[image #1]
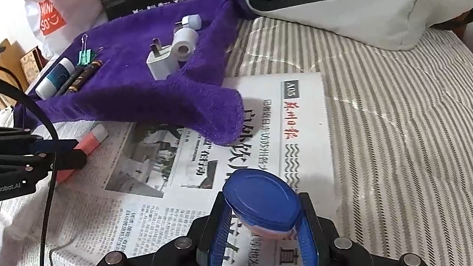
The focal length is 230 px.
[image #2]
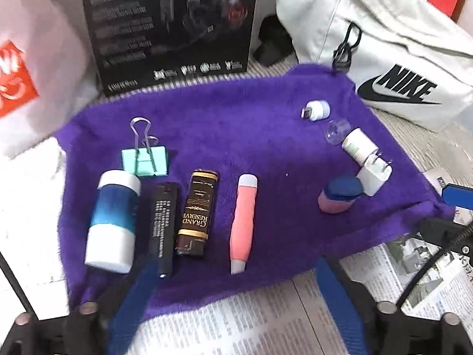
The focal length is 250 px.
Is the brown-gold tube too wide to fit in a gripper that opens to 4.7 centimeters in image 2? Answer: No.
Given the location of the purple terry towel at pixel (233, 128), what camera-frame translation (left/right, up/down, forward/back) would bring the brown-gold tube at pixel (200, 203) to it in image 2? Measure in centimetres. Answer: right 2.6, up 7.8 and forward 6.5
